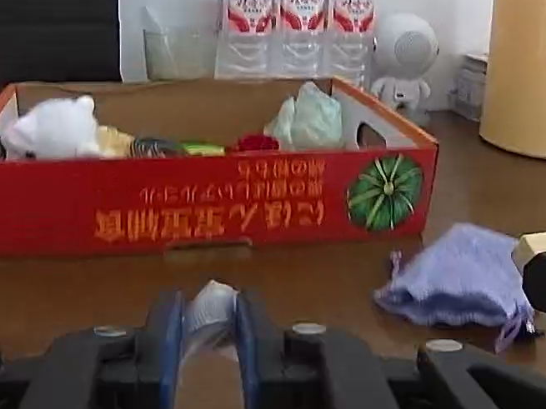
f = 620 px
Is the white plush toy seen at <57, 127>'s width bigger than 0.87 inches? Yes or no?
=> Yes.
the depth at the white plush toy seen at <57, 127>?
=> 14.8 inches.
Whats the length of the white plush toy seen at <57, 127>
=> 2.3 inches.
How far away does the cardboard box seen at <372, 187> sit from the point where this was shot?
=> 16.4 inches.
